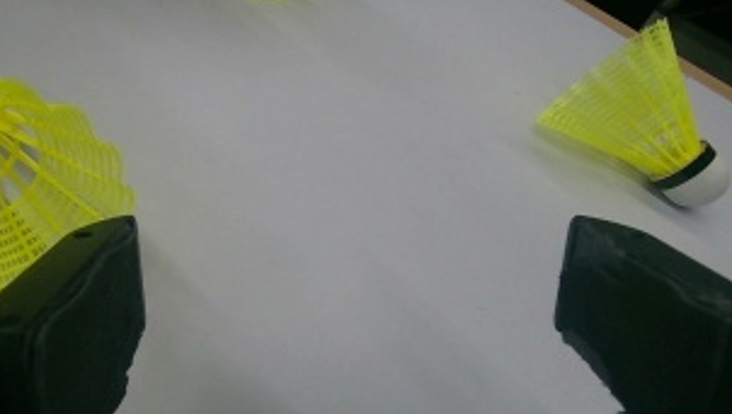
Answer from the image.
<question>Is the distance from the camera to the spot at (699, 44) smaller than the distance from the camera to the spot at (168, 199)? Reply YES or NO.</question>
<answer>NO</answer>
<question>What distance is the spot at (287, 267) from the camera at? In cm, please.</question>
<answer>16.0 centimetres</answer>
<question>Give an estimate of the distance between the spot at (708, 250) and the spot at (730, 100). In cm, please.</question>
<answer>18.9 centimetres</answer>
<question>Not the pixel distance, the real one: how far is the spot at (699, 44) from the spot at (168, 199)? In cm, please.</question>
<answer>171.9 centimetres</answer>
